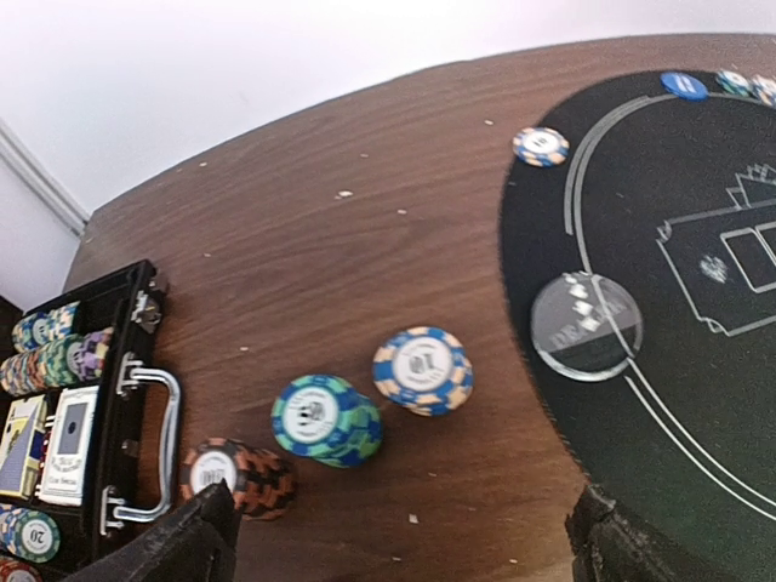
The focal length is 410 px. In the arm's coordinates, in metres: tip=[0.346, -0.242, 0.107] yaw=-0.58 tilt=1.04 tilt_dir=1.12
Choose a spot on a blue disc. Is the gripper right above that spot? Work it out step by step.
Blue disc: pixel (677, 84)
Spot straight below the gripper: (447, 530)
Gap right in the picture: about 0.259 m
Gap up in the picture: about 0.338 m
Picture right, in the arm's axes = (cos(yaw), sin(yaw)) = (cos(-0.58), sin(-0.58)) = (0.836, -0.548)
Picture up, in the arm's axes = (-sin(yaw), cos(yaw)) = (0.548, 0.836)
Move = gap right * picture right + gap up * picture up = 0.259 * (0.836, -0.548) + 0.338 * (0.548, 0.836) = (0.402, 0.141) m
Goal = tip + move = (0.346, -0.242) + (0.402, 0.141) = (0.748, -0.101) m
Length of the move = sqrt(0.402^2 + 0.141^2) = 0.426 m
Lined up (within 0.02 m)? 0.426 >= 0.02, so no
